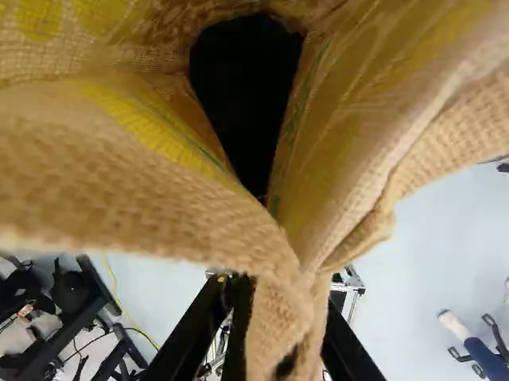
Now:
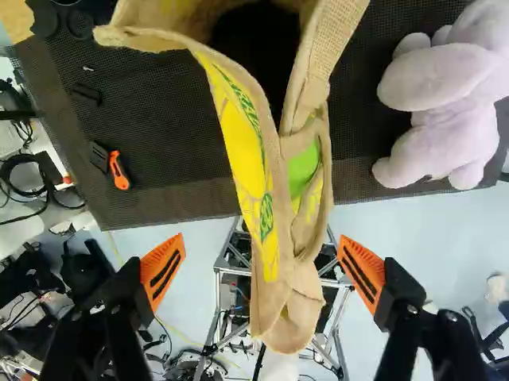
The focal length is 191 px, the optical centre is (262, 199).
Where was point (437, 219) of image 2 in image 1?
[446, 218]
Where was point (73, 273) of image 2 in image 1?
[63, 292]
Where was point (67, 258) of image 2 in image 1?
[58, 276]
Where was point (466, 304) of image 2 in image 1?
[486, 311]
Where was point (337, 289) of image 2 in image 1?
[345, 292]
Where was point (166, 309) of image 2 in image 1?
[161, 332]
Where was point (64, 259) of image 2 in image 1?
[55, 278]
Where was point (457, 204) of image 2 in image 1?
[465, 201]
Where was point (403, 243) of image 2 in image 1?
[412, 246]
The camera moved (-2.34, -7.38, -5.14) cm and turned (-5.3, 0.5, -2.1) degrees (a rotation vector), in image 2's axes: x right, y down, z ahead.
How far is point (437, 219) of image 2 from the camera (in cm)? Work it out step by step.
Match in image 1: (446, 218)
Lens distortion: small
With the camera's turn undone = (446, 218) rotated by (5.3, -0.5, 2.1) degrees = (441, 207)
Shift in y = 207 - 219 = -12 px
Pixels from centre = 207 - 199 = 8 px
Depth = (focal length * move down - pixels from centre * move ahead) / shift = (191 * (-7.38) - 8 * (-5.14)) / (-12) = (-1409.58 - (-41.12)) / (-12) = -1368.46 / (-12) = 114.0 cm
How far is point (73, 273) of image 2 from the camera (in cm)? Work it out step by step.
Match in image 1: (63, 292)
Lens distortion: too large to triangulate
Depth by eye ≈ 137.1 cm
